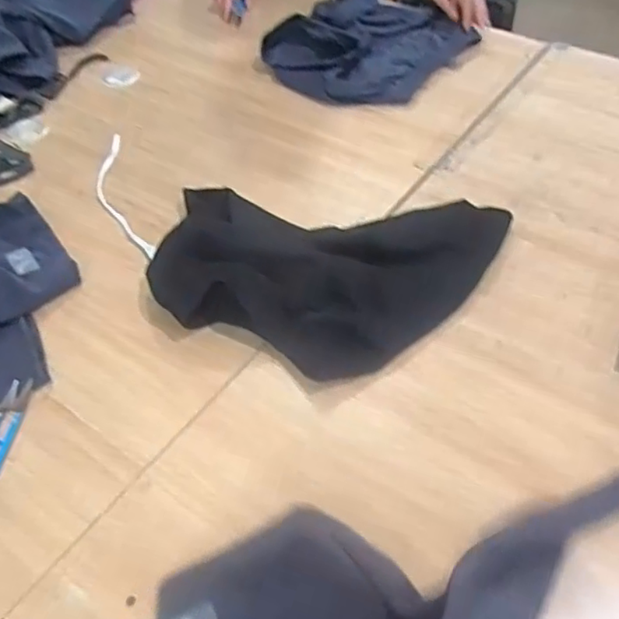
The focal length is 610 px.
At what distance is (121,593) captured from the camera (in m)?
0.52

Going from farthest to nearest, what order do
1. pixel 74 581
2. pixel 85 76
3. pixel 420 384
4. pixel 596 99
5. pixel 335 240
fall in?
pixel 85 76, pixel 596 99, pixel 335 240, pixel 420 384, pixel 74 581

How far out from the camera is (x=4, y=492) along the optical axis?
1.954 feet

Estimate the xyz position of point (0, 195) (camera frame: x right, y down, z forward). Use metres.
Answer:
(-0.432, -0.159, 0.884)

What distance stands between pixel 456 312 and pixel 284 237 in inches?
8.73

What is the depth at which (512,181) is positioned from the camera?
841mm

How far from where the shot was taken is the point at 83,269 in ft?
2.57

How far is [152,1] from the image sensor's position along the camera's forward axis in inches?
51.48

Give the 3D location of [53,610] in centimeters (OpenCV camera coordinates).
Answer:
(-21.7, 25.6, 51.9)

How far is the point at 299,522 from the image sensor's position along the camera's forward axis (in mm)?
505

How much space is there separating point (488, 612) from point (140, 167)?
774 mm

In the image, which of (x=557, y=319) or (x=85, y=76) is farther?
(x=85, y=76)

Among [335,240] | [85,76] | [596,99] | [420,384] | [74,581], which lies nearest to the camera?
[74,581]

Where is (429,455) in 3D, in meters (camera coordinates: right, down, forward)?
(0.118, 0.143, 0.584)

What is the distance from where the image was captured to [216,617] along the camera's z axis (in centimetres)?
48.4

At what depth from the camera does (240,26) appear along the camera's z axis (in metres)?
1.23

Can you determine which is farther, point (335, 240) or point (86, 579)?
point (335, 240)

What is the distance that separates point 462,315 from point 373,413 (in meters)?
0.16

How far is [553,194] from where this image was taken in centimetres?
82.0

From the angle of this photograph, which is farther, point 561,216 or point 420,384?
point 561,216

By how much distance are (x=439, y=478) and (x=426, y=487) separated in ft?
0.05

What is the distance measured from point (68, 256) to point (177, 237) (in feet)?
0.52

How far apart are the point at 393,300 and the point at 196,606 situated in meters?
0.36
